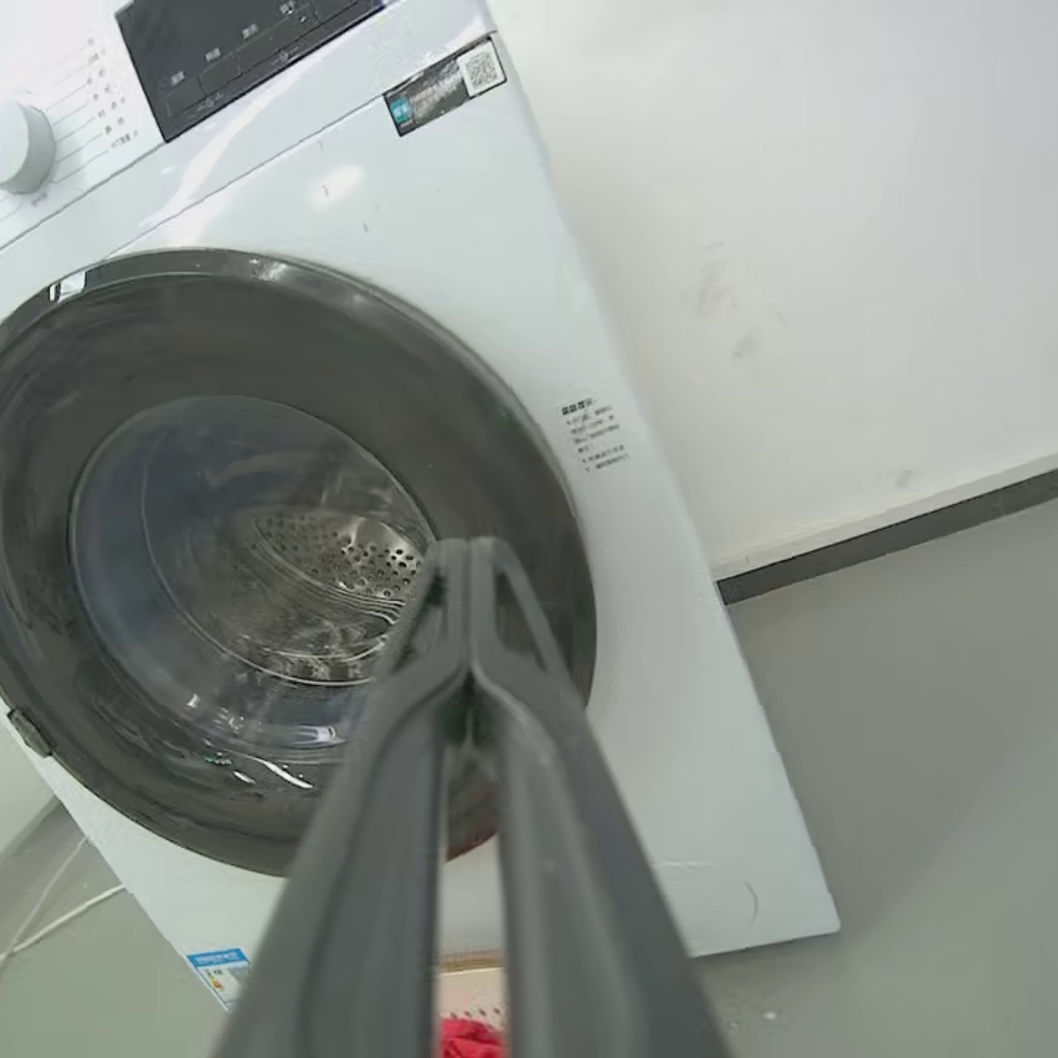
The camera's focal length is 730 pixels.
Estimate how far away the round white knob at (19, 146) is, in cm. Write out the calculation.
True size ~ 5.3 cm
Edge pixels: (12, 191), (27, 104)
Size in pixels = sqrt((27 - 12)**2 + (191 - 104)**2) = 88 px
Distance from the camera = focal length * true size / size in pixels = 730 * 5.3 / 88 = 44.0 cm
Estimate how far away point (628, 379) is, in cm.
43.7
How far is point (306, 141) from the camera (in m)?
0.42
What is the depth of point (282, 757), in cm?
60.2
